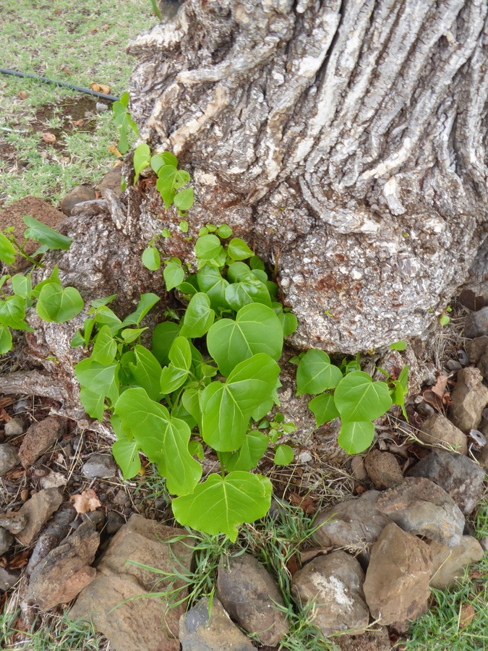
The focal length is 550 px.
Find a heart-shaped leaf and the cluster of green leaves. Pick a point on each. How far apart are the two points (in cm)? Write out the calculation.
Heart-shaped leaf: pixel (225, 503), depth ≈ 70.1 cm
Cluster of green leaves: pixel (197, 383), depth ≈ 74.9 cm
Gap across the image ≈ 15.2 cm
Depth gap = 74.9 - 70.1 = 4.8 cm
Distance = √(gap across the image² + depth gap²) = √(15.2² + 4.8²) = 15.9 cm
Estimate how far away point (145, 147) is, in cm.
75.9
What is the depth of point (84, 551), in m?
0.840
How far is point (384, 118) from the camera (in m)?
0.703
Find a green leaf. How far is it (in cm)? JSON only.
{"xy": [160, 439], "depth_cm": 71.3}
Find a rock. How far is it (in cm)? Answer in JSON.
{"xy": [397, 578], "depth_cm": 78.7}
